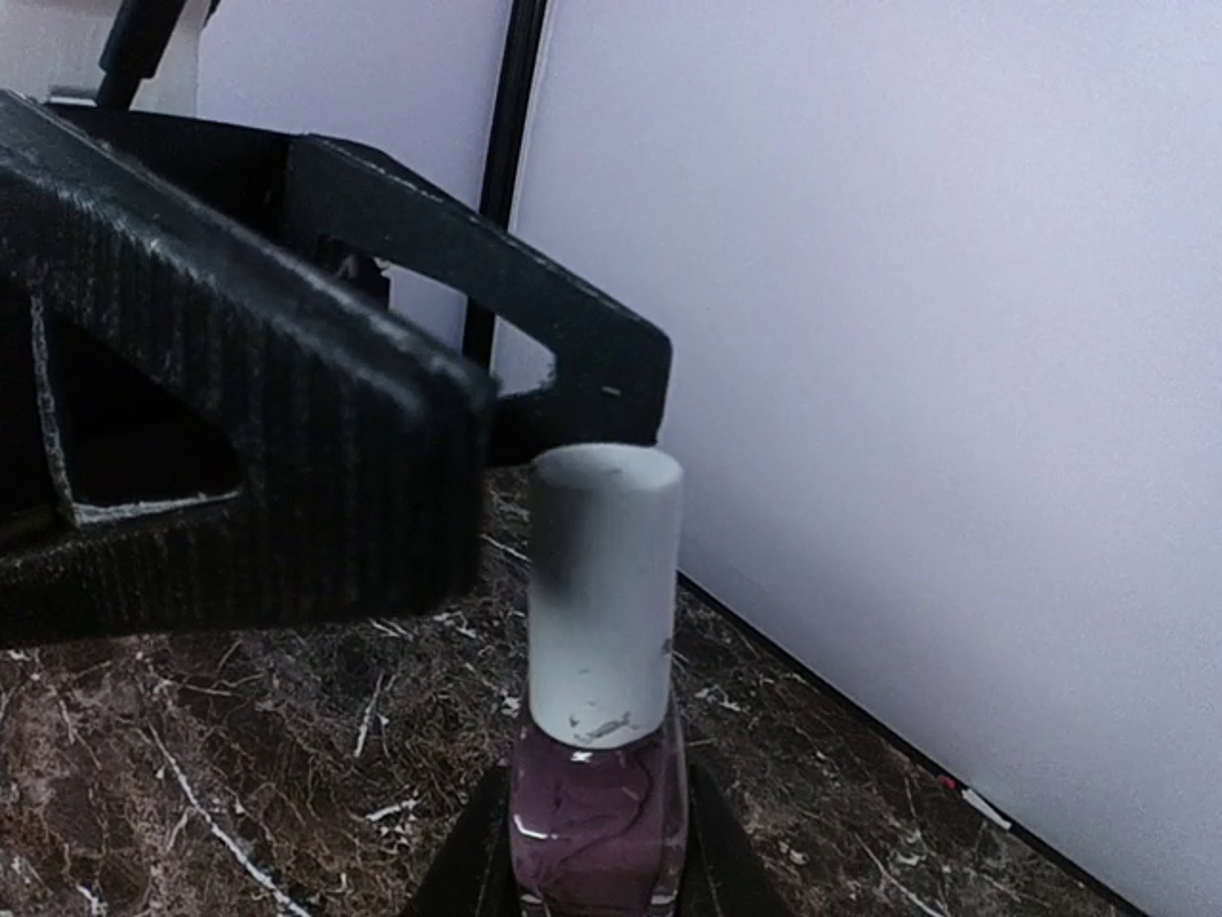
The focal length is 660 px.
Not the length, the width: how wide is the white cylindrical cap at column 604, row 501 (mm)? 15 mm
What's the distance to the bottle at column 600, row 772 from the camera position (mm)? 68 mm
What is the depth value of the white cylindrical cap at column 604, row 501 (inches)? 2.3 in
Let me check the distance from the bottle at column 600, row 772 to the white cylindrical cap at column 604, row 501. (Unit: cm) 3.2 cm
